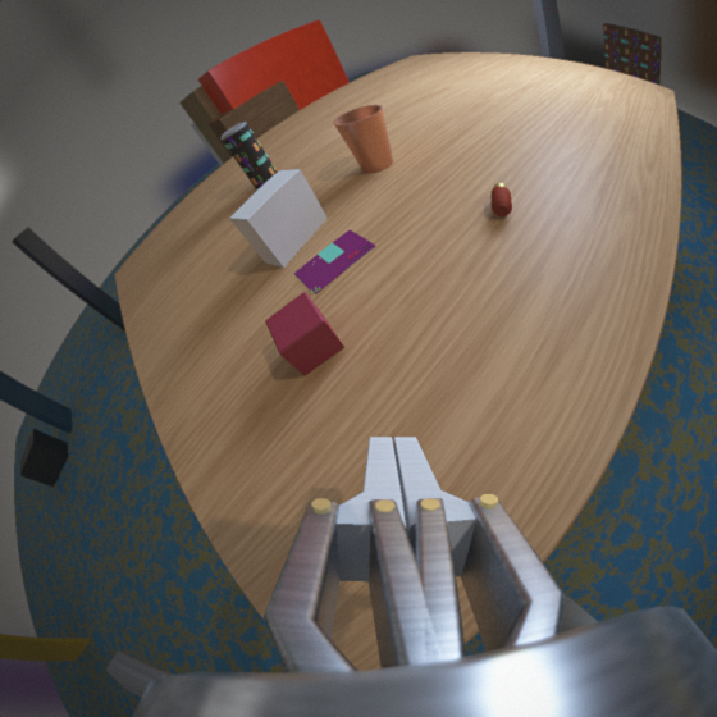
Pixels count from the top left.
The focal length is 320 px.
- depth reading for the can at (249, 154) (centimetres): 44.4
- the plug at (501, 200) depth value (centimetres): 26.9
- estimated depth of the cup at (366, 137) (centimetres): 35.0
